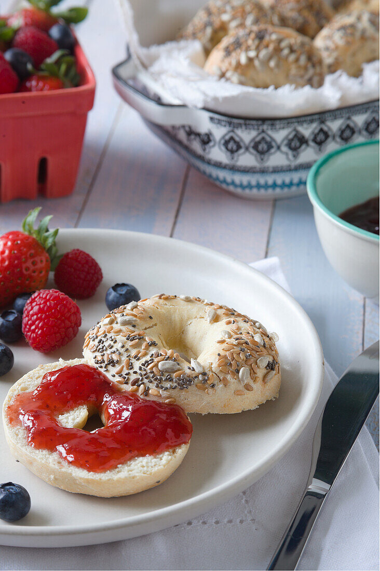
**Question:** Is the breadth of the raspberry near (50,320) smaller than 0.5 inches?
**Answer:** nope

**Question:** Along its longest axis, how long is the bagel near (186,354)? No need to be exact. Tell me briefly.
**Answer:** 3 inches, roughly.

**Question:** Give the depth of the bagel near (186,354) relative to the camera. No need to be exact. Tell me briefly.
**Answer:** That's 16 inches.

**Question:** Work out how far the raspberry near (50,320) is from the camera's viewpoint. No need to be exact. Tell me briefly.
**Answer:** I'd say 16 inches.

